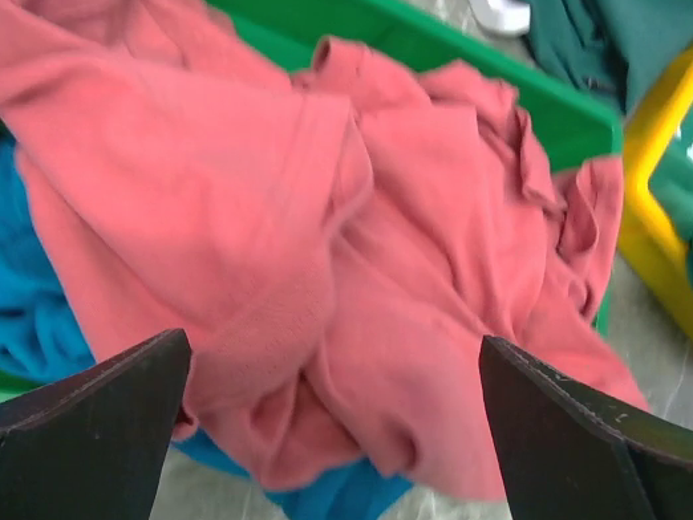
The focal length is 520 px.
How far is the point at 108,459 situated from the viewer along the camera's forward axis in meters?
0.101

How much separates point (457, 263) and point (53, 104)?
0.656 ft

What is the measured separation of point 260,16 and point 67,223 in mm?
188

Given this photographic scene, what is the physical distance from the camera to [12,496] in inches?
2.90

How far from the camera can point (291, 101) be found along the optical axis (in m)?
0.221

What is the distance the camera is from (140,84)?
19.0 centimetres

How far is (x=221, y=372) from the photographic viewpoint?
0.585 ft

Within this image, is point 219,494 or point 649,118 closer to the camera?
point 219,494

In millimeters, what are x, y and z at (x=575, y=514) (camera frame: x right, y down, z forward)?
(38, 42, 83)

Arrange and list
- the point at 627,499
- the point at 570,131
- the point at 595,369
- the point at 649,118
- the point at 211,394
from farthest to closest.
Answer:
the point at 649,118, the point at 570,131, the point at 595,369, the point at 211,394, the point at 627,499

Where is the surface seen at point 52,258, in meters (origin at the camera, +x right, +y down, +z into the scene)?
(-0.100, -0.001, 0.177)

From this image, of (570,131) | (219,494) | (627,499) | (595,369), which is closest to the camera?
(627,499)

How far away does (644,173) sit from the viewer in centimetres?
36.8

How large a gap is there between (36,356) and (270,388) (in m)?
0.090

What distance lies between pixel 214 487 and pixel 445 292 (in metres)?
0.164

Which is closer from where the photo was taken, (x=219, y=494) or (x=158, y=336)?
(x=158, y=336)

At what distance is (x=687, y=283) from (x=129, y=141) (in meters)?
0.413

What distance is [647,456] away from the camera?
6.5cm

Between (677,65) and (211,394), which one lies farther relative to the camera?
(677,65)

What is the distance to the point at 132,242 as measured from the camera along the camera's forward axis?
0.177 m

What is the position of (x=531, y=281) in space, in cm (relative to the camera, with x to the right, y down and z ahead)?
(10.8, 1.3, 30.1)

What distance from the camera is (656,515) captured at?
0.061 meters

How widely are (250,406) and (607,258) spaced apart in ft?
0.824
